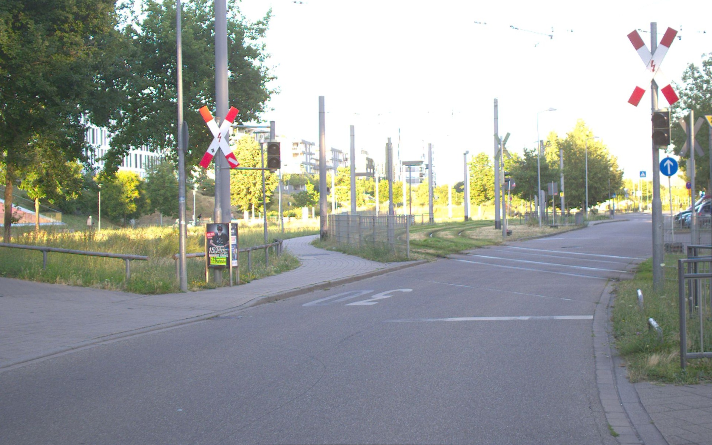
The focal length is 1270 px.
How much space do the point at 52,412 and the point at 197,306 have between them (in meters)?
11.8

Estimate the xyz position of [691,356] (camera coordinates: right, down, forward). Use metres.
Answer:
(3.32, 1.35, 12.48)

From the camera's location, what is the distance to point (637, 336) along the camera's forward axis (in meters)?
13.3

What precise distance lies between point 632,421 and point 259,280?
1822 cm

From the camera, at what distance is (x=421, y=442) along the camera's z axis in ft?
28.8

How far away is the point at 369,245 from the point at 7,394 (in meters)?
32.9

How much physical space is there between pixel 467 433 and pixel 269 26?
3980 cm

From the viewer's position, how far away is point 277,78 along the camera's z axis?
159ft

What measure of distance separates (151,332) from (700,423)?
10127 mm

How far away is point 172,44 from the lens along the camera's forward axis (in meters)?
46.2

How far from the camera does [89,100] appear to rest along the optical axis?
34.4 metres

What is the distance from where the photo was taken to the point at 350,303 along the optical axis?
2352 cm

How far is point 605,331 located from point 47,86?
20.5m

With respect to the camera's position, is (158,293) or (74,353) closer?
(74,353)

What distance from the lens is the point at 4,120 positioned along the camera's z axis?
3558 cm

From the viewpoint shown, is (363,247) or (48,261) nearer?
(48,261)

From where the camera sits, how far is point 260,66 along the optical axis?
48.4 metres

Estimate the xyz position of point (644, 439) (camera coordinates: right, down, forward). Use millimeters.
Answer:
(2008, 1523, 8775)

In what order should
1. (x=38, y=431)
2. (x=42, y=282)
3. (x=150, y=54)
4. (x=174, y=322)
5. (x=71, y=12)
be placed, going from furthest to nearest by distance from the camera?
(x=150, y=54) > (x=71, y=12) > (x=42, y=282) > (x=174, y=322) > (x=38, y=431)

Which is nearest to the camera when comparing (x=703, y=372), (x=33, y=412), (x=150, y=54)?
(x=33, y=412)

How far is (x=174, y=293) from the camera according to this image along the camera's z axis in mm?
23384

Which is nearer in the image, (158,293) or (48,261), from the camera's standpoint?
(158,293)

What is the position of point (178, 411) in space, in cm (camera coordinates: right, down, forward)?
(-142, 155, 1029)
